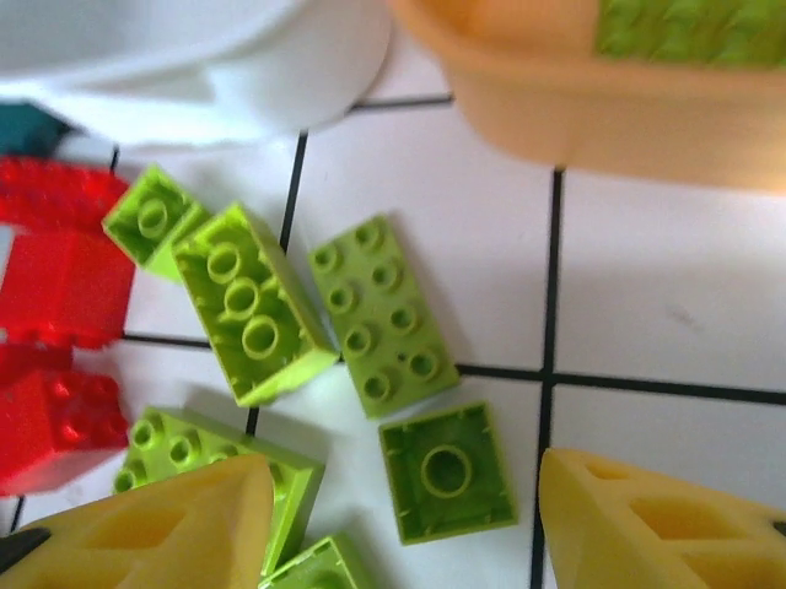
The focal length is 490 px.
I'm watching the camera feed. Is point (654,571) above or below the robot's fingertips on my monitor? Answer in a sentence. In the image, point (654,571) is below the robot's fingertips.
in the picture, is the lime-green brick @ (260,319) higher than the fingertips Yes.
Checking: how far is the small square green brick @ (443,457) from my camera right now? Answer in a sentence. It's 13.9cm away.
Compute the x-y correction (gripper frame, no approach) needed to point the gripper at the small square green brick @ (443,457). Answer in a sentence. The sideways and vertical offset from the gripper's axis to the small square green brick @ (443,457) is 1.3cm to the right and 3.0cm down.
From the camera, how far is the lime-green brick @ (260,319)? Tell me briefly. Maybe 15.7cm.
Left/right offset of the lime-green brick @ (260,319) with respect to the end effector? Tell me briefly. Something like 4.5cm to the left.
